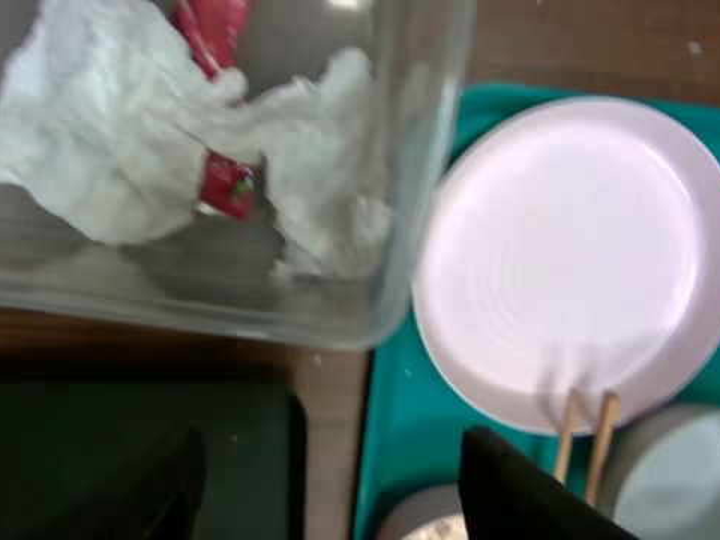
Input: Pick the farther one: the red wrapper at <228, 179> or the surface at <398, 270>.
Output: the red wrapper at <228, 179>
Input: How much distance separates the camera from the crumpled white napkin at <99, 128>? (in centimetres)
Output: 21.0 centimetres
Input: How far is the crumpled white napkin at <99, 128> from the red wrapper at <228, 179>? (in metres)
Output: 0.060 metres
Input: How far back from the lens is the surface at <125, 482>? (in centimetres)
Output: 6.5 centimetres
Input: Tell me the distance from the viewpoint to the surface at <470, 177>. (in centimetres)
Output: 25.6 centimetres
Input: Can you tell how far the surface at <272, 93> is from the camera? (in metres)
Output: 0.236 metres
